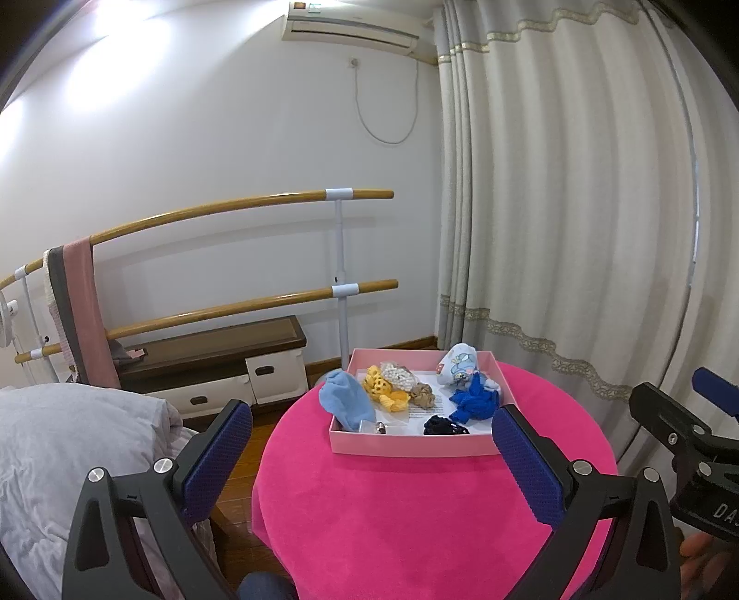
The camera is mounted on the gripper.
Question: Are the camera and the white beaded scrunchie near (400,374) separated by more than 0.3 meters?
Answer: yes

Question: Is the separation between the low wooden bench near (208,360) and the camera under 2 meters?
Answer: yes

Question: what is distance of the printed white sock near (457,365) to the camera
Use metres. Number only.
Answer: 0.55

Question: how far is the light blue sock near (344,399) from point (279,333) in real life
Use metres. Number only.
Answer: 1.20

Question: Where along the depth axis is the pink cloth near (416,517), counting from the camera? Use metres. Number only.
Answer: 0.32

Question: From where the camera sits, does the shallow pink box near (407,446) lie nearer than the tan scrunchie near (423,397)?
Answer: yes

